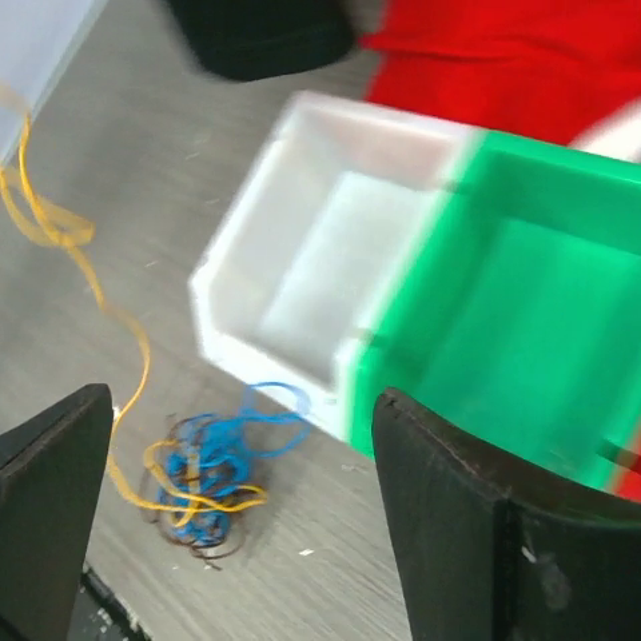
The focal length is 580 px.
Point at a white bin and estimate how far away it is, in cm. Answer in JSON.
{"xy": [337, 203], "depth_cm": 41.6}
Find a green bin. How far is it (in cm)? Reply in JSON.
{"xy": [561, 283], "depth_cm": 32.9}
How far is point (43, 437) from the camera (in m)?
0.10
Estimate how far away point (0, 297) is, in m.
0.57
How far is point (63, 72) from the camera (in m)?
0.64
